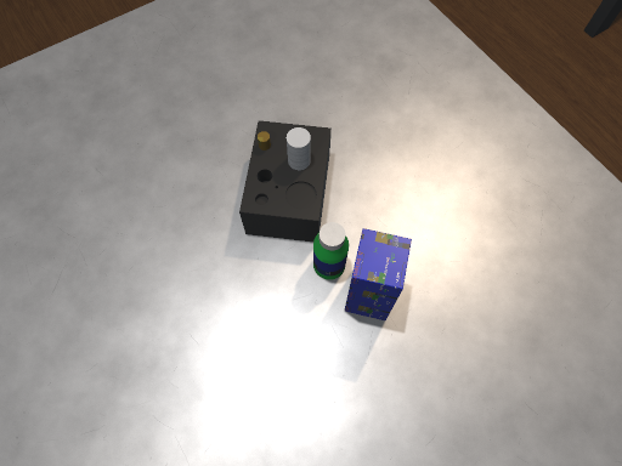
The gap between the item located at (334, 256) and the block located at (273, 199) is 13 millimeters.
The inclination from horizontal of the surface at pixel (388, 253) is 0 degrees.
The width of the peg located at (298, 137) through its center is 29 millimeters.
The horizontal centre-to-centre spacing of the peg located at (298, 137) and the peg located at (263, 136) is 51 millimeters.
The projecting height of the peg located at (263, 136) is 20 millimeters.
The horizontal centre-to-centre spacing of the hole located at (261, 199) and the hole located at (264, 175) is 34 millimeters.
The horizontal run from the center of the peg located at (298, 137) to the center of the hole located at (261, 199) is 73 millimeters.
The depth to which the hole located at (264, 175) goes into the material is 29 millimeters.
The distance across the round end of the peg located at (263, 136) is 16 millimeters.
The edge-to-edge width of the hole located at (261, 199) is 16 millimeters.
